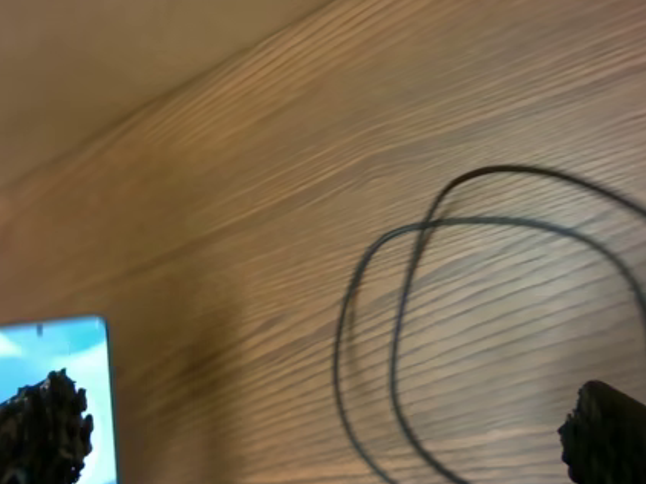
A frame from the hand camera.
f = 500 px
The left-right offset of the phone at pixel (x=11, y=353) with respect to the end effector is 18.6 cm left.
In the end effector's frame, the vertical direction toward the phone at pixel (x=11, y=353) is down.
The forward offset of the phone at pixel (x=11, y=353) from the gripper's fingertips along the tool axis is 15.2 cm.
